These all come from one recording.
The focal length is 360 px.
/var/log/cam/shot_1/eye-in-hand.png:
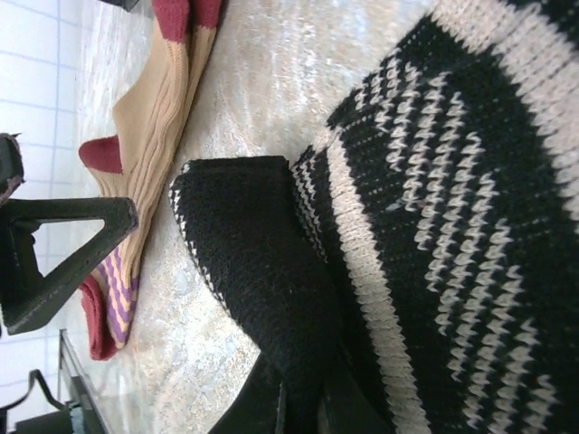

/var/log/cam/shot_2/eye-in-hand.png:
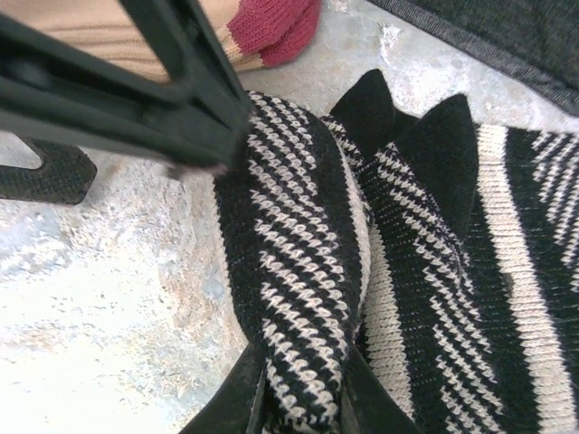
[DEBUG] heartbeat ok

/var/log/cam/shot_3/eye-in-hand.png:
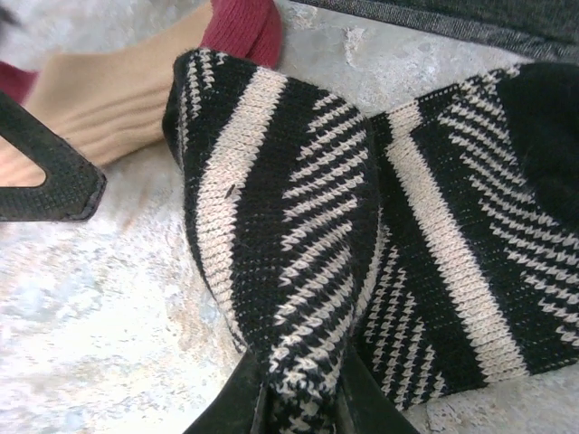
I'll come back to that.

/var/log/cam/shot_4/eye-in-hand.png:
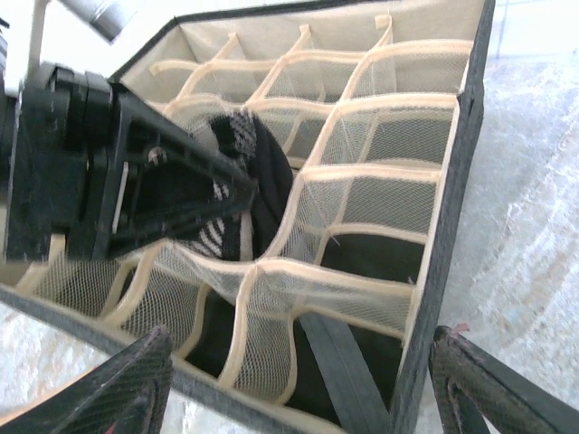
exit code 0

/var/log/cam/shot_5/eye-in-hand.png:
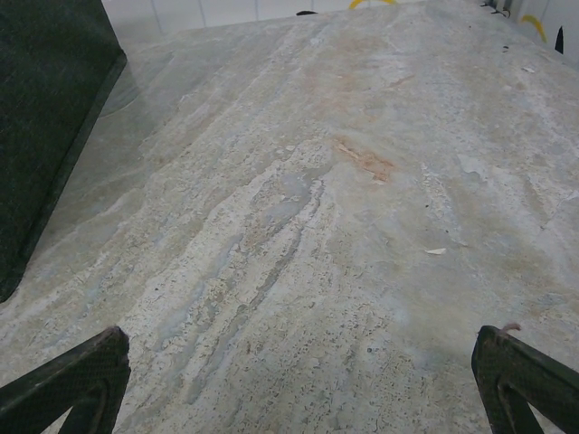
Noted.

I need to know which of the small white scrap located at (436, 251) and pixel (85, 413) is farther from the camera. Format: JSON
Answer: {"value": "small white scrap located at (436, 251)"}
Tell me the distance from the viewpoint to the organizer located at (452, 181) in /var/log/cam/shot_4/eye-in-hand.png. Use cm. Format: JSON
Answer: {"value_cm": 15.9}
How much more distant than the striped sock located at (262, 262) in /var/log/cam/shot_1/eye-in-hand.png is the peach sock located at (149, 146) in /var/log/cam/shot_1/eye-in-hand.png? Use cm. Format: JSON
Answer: {"value_cm": 13.0}
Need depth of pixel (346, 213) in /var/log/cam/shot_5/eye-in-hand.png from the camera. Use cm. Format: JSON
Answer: {"value_cm": 19.1}
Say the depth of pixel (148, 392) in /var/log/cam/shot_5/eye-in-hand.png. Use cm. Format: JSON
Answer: {"value_cm": 13.4}
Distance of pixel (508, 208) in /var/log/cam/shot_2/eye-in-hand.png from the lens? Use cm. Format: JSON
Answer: {"value_cm": 11.8}
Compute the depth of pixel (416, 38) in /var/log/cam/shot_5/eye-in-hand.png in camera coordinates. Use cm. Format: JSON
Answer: {"value_cm": 35.1}
